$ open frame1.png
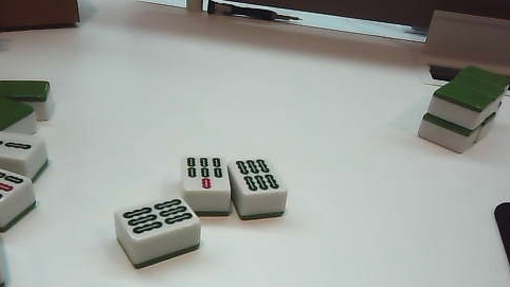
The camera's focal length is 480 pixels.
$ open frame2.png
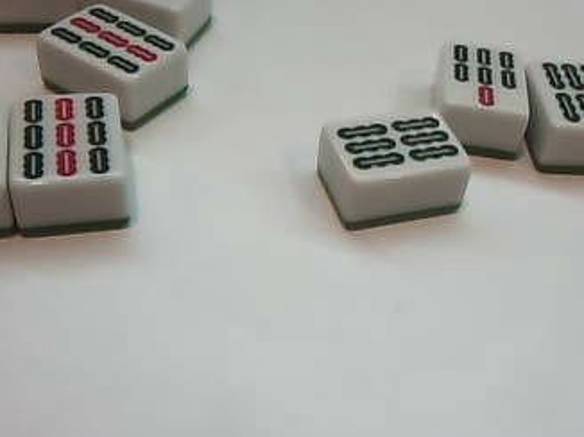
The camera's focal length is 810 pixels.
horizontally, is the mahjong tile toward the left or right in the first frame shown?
Left

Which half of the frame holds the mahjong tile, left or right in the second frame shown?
Right

